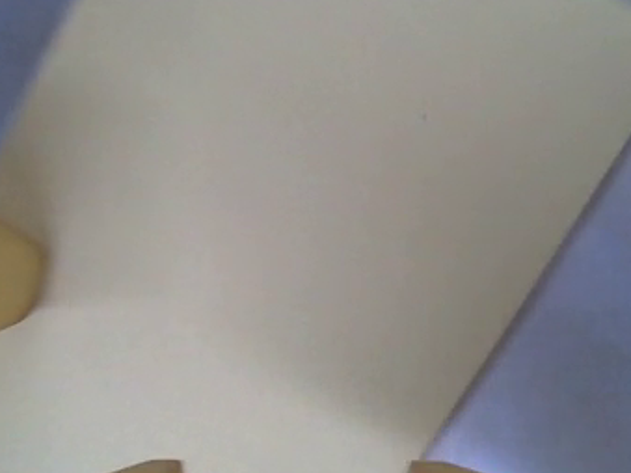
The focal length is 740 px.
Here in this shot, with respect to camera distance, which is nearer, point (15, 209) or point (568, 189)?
point (568, 189)

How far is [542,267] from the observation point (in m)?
0.129

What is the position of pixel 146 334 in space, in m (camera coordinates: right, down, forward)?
(-0.035, 0.020, 0.149)

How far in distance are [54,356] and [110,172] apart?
4.1 cm

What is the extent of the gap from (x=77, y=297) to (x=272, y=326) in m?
0.043

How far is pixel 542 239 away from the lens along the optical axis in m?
0.129

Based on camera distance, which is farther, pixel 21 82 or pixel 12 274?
pixel 21 82

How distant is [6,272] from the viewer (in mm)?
137

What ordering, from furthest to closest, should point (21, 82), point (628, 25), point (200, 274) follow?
point (21, 82) → point (200, 274) → point (628, 25)

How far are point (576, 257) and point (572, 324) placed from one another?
11 millimetres

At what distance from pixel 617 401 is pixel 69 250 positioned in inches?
4.28

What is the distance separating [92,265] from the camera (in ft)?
0.498

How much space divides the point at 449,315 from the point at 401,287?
0.010 metres

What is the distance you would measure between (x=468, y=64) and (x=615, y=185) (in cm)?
3.4

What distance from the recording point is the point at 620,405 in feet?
0.401

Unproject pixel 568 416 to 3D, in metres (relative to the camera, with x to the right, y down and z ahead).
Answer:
(0.043, 0.030, 0.126)

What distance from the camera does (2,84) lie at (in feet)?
0.637

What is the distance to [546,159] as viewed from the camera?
13.0 cm

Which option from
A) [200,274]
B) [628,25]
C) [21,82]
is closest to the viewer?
[628,25]

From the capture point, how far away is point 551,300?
0.128 meters

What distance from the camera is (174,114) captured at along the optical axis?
14.9 centimetres

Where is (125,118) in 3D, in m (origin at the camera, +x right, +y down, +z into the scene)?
(-0.040, -0.025, 0.151)
